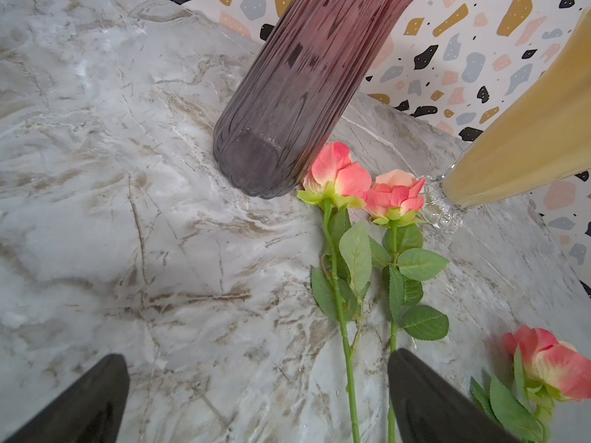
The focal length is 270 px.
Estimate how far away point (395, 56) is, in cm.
48.9
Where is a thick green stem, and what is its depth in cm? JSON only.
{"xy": [327, 203], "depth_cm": 28.8}
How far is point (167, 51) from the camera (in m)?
0.33
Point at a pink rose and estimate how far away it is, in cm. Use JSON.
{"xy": [553, 363], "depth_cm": 28.5}
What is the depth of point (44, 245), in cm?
18.3
